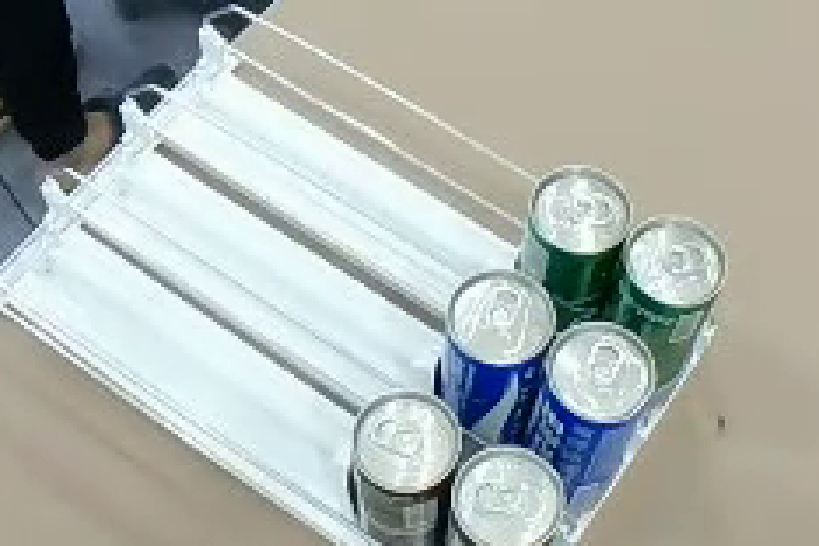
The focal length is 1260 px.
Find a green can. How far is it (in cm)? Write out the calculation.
Location: (575, 218)
Endpoints: (527, 235), (622, 257)
Apparent span = sqrt((622 - 527)^2 + (257 - 235)^2) = 98 px
Physical span: about 4.8 cm
Depth = focal length * physical span / apparent span = 1260 * 4.8 / 98 = 61.7 cm
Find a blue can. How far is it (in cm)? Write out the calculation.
Location: (498, 313)
Endpoints: (447, 345), (540, 366)
Apparent span = sqrt((540 - 447)^2 + (366 - 345)^2) = 95 px
Physical span: about 4.4 cm
Depth = focal length * physical span / apparent span = 1260 * 4.4 / 95 = 58.4 cm
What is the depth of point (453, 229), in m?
0.77
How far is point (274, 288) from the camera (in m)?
0.74
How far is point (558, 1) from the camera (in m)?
0.85
